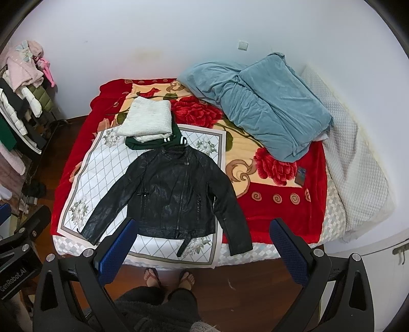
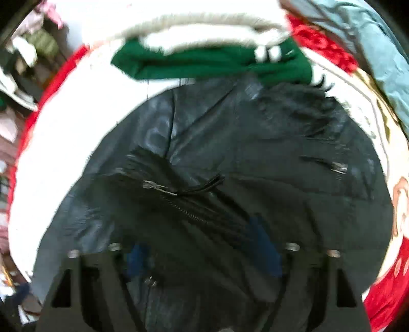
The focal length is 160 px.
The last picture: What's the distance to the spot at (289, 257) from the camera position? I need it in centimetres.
6.4 cm
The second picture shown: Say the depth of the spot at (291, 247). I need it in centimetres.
7.1 cm
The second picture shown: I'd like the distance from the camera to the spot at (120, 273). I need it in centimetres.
5.3 cm
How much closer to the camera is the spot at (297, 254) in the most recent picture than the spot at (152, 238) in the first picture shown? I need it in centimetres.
70.0 cm
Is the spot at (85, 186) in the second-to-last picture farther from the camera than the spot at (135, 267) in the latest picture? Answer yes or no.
Yes
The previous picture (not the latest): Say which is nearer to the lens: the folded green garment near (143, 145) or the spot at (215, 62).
The folded green garment near (143, 145)
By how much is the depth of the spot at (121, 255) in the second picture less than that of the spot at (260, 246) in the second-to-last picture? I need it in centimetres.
70.7 cm
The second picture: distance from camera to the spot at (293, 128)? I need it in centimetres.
15.3 cm
